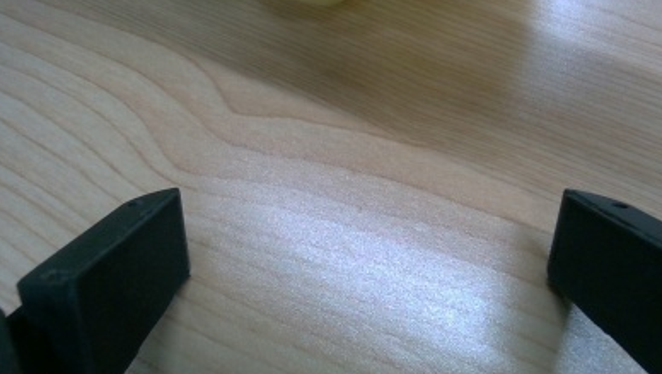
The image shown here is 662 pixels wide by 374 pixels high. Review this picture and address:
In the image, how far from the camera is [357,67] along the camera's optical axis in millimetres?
130

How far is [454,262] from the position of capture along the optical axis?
10.2 cm

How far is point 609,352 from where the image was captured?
3.65 inches

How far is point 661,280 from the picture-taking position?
6.1 cm

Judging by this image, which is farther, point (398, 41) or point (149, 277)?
point (398, 41)

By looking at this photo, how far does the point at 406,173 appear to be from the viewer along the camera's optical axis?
113 mm

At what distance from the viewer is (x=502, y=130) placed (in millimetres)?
119

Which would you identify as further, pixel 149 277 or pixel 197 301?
pixel 197 301

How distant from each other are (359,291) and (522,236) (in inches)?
1.94

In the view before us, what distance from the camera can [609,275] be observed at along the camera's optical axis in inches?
2.76

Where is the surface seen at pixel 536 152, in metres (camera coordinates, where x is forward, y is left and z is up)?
(0.116, -0.065, 0.011)

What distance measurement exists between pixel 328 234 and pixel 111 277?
56 millimetres

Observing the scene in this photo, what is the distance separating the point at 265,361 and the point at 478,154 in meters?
0.085

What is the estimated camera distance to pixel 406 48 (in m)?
0.133

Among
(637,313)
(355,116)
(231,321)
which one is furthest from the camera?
(355,116)

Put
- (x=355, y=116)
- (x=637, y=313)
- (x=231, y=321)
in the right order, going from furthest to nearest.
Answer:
(x=355, y=116)
(x=231, y=321)
(x=637, y=313)

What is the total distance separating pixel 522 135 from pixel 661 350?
0.072 m

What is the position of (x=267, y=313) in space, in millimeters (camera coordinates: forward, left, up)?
(97, 17, -33)

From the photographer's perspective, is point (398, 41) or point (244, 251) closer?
point (244, 251)

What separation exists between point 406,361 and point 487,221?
45 millimetres

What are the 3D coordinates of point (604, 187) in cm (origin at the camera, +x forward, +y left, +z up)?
(11.1, -8.3, 0.0)

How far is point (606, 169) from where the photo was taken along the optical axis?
0.113m
